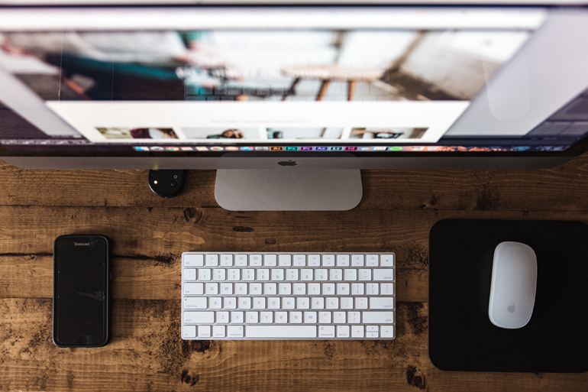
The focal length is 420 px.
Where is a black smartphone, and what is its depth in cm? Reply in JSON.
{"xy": [81, 290], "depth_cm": 55.6}
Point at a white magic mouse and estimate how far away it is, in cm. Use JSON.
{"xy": [512, 285], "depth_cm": 53.5}
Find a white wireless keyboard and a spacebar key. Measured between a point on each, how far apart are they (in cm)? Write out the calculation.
White wireless keyboard: at (287, 295), depth ≈ 54.9 cm
Spacebar key: at (280, 332), depth ≈ 54.7 cm
Offset in the image plane ≈ 4.9 cm
Depth offset = 54.9 − 54.7 = 0.2 cm
Distance = √(offset in the image plane² + depth offset²) = √(4.9² + 0.2²) = 4.9 cm
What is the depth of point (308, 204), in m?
0.560
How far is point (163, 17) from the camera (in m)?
0.324
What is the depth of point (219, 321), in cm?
55.0
